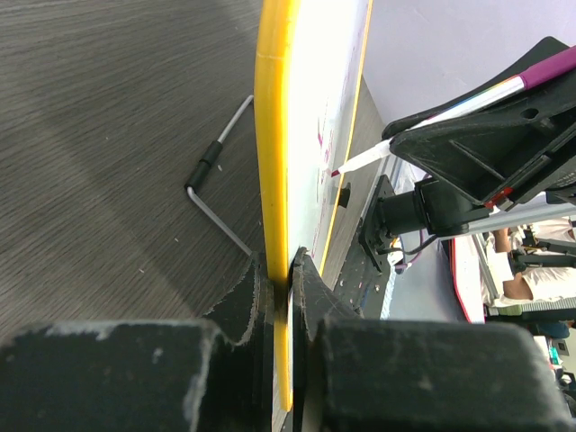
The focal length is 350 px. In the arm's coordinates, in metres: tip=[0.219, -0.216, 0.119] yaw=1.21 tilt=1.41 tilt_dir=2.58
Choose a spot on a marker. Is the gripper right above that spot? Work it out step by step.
Marker: at (561, 63)
Going straight down, the gripper lands at: (138, 297)
Gap right in the picture ≈ 0.101 m
Gap up in the picture ≈ 0.118 m
Picture right, in the arm's axes = (cos(yaw), sin(yaw)) = (cos(1.21), sin(1.21)) = (0.353, 0.936)
Picture up, in the arm's axes = (-sin(yaw), cos(yaw)) = (-0.936, 0.353)
Move = gap right × picture right + gap up × picture up = 0.101 × (0.353, 0.936) + 0.118 × (-0.936, 0.353) = (-0.075, 0.136) m
Goal = tip + move = (0.219, -0.216) + (-0.075, 0.136) = (0.144, -0.080) m
Length of the move = √((-0.075)² + 0.136²) = 0.155 m
Lined up (within 0.02 m)? 0.155 ≥ 0.02, so no
